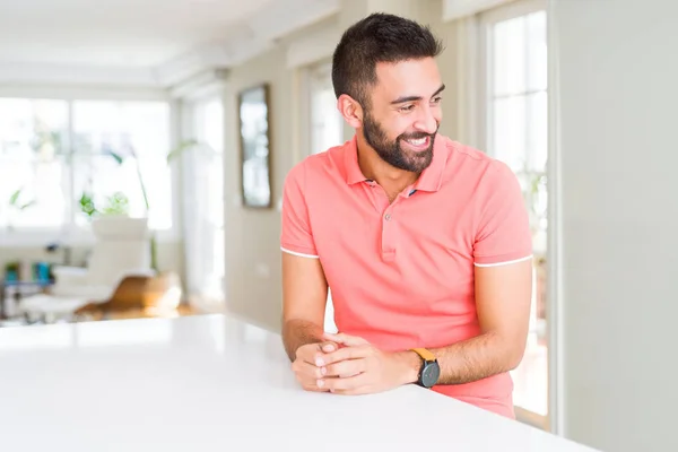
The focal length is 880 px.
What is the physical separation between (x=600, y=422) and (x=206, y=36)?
5557 mm

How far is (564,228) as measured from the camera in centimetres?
355

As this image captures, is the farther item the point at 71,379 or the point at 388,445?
the point at 71,379

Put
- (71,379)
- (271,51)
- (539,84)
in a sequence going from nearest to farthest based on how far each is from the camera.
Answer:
1. (71,379)
2. (539,84)
3. (271,51)

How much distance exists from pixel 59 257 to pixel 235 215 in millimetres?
2607

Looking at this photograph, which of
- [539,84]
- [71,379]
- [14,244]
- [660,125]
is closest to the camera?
[71,379]

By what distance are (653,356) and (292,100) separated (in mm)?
4191

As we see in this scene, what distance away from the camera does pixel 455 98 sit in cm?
446

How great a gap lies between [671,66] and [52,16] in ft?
17.3

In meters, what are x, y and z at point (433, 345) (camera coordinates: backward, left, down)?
(-1.86, -0.20, 0.25)

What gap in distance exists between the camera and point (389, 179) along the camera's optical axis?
1.95 m

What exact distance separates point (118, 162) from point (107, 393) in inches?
339

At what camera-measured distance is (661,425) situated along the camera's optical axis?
304 centimetres

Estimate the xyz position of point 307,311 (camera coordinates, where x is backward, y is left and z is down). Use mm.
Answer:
(-2002, 71, 194)

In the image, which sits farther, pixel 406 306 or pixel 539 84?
pixel 539 84

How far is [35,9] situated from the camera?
6.59 m

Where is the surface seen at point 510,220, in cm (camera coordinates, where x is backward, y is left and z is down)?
(-180, -35, -1)

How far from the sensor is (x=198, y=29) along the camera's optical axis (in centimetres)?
751

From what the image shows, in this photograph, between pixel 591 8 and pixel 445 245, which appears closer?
pixel 445 245

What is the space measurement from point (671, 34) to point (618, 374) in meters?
1.23

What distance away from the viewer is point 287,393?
145 cm

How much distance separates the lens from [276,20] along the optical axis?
6590 millimetres

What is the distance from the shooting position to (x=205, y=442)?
46.7 inches
